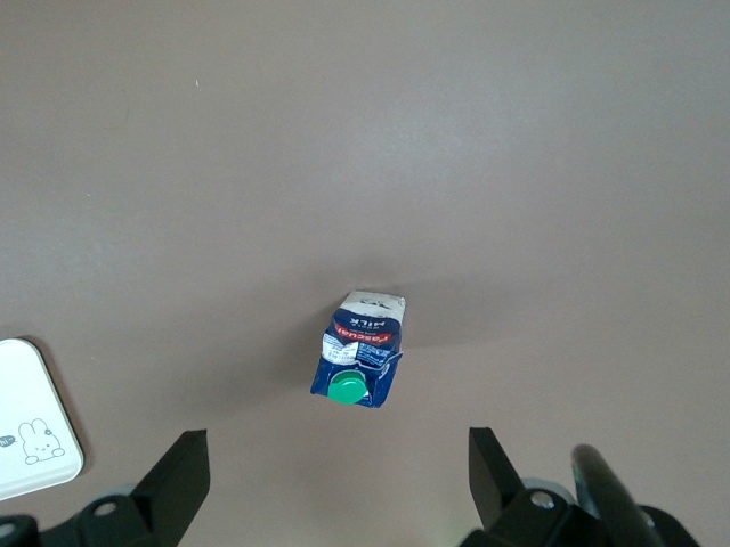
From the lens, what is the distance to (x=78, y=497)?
0.645m

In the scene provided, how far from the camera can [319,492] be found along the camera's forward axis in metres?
0.637

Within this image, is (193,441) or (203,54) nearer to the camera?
(193,441)

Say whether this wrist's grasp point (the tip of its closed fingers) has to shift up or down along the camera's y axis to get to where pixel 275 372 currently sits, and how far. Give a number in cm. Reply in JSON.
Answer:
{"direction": "down", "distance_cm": 7.4}

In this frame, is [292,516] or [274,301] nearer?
[274,301]

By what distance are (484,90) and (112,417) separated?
2.203 feet

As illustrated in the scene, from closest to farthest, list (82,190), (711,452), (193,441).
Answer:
1. (193,441)
2. (82,190)
3. (711,452)

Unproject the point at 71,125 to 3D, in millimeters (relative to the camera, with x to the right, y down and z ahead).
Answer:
(-379, -191, 558)

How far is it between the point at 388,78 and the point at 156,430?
0.574 meters

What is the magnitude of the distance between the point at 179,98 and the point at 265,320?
30.4cm

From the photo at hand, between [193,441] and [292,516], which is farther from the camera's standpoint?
[292,516]

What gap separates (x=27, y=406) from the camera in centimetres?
61.5

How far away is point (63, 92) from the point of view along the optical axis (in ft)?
1.811

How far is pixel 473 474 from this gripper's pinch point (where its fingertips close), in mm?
50

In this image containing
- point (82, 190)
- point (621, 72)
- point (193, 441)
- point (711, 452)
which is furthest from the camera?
point (711, 452)

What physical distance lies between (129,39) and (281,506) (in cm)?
66.1

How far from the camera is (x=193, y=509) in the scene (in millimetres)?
134

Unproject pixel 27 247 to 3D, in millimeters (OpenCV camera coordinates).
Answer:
(-455, -37, 586)

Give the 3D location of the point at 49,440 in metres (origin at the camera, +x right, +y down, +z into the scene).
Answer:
(-0.453, 0.236, 0.623)

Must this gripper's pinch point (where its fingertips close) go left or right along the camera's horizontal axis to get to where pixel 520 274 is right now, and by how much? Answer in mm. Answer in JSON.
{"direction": "right", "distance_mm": 212}

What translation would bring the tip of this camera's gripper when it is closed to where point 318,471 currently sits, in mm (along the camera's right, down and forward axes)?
(-59, 222, 468)

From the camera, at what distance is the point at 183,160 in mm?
563

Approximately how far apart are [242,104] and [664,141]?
53.2 centimetres

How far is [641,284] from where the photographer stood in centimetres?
57.8

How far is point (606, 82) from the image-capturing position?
0.538 metres

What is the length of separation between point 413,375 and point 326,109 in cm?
36.7

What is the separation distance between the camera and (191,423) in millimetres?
623
